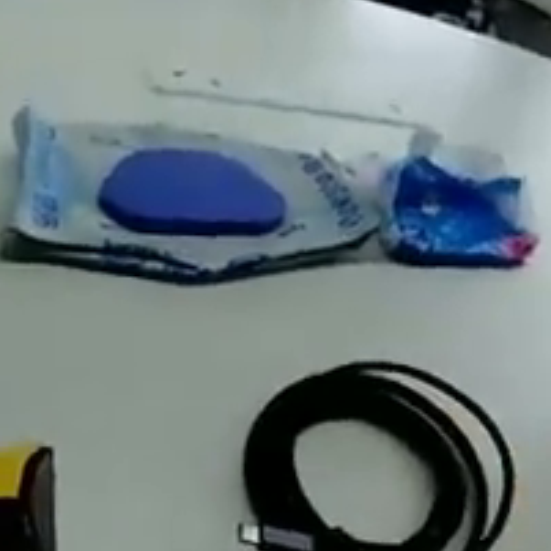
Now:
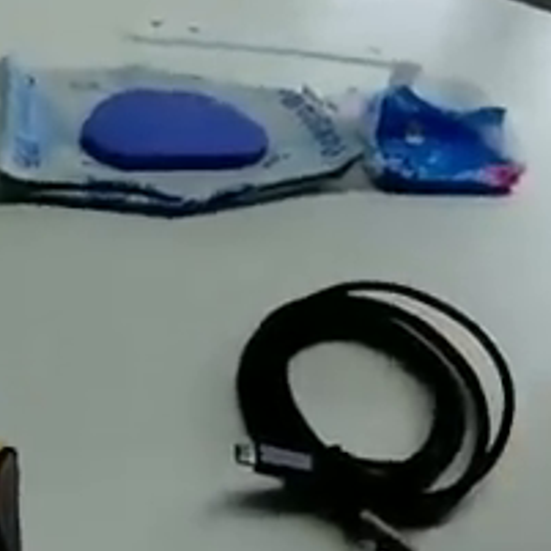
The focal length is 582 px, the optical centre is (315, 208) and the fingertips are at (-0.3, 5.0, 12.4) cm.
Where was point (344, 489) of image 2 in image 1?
out of view
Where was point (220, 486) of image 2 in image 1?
out of view
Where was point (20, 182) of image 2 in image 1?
[37, 241]
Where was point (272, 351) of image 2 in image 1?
[279, 430]
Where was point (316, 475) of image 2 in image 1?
out of view
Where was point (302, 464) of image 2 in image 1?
[304, 545]
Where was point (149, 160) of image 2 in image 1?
[167, 224]
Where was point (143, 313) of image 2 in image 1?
[156, 383]
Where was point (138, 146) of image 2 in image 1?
[157, 209]
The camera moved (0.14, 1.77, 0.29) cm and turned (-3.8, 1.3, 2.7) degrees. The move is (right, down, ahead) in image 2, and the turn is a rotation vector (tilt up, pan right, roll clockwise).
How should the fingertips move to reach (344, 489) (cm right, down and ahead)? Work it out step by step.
In image 1: out of view, so can't triangulate
Depth by eye ≈ 17.5 cm
Right of the camera ≈ 0.9 cm
Down from the camera ≈ 9.2 cm
From the fingertips = (right, down, depth) - fingertips = (0.9, 9.2, 17.5) - (-0.3, 5.0, 12.4) = (1.2, 4.2, 5.1) cm
Is that point where the fingertips would close? no
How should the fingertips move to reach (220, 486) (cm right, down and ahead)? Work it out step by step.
In image 1: out of view, so can't triangulate
Depth by eye ≈ 17.6 cm
Right of the camera ≈ -3.2 cm
Down from the camera ≈ 9.3 cm
From the fingertips = (right, down, depth) - fingertips = (-3.2, 9.3, 17.6) - (-0.3, 5.0, 12.4) = (-2.9, 4.3, 5.2) cm
Is that point where the fingertips would close? no
